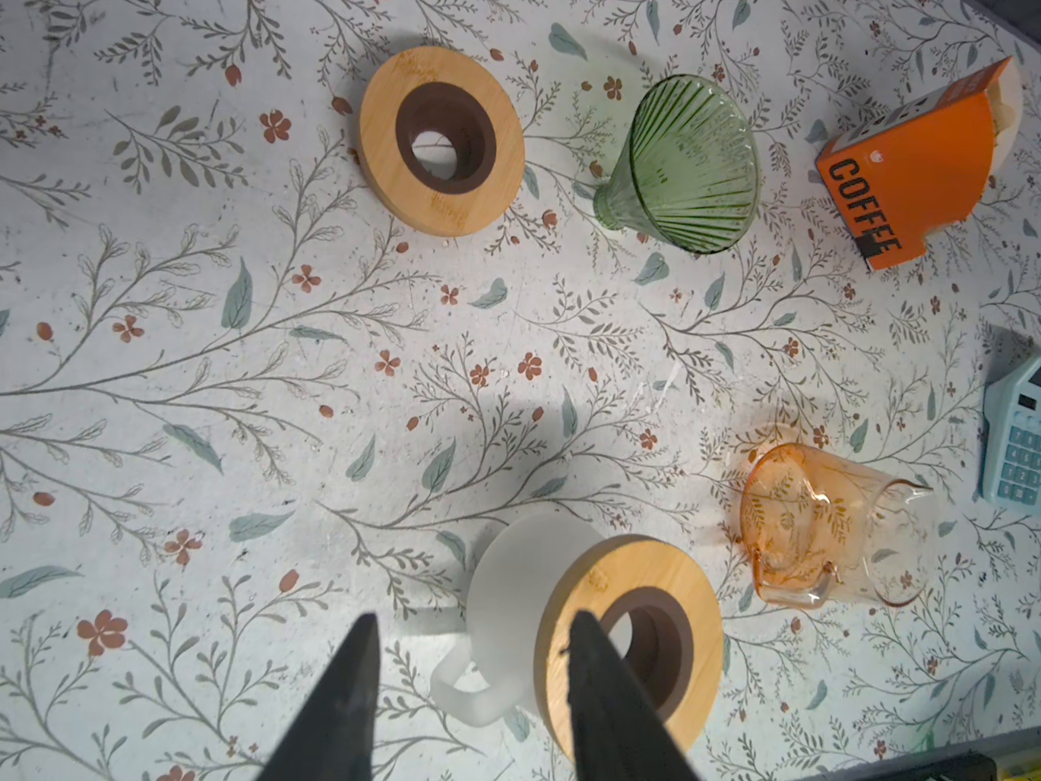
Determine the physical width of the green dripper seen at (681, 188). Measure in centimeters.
Just about 8.2 cm.
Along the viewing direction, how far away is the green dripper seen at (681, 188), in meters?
Depth: 0.336 m.
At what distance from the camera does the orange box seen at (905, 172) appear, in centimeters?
The depth is 40.1 cm.
